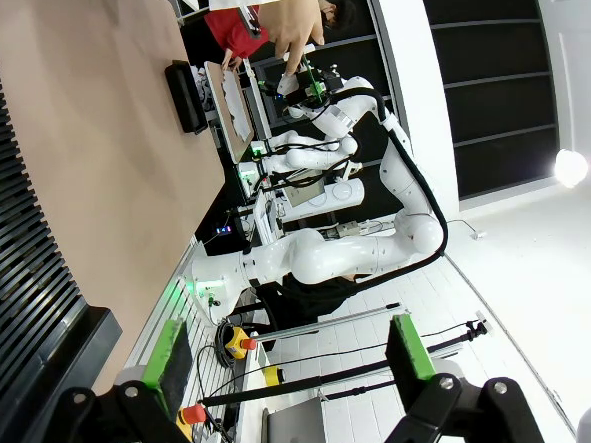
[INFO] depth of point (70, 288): 28 cm
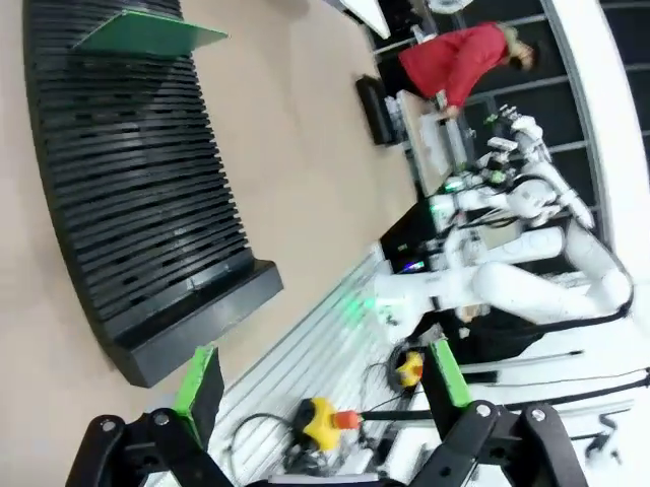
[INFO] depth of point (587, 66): 324 cm
